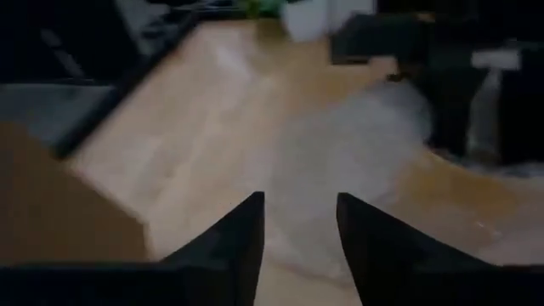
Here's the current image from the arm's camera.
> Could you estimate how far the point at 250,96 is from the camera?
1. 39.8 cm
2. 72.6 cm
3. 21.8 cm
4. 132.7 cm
1
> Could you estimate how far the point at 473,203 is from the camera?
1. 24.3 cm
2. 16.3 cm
1
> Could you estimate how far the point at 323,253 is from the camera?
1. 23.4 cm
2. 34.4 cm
1
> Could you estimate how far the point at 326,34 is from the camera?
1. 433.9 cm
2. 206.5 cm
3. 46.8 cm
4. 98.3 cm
3
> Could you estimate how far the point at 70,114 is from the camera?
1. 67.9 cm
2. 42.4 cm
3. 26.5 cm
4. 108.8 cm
2
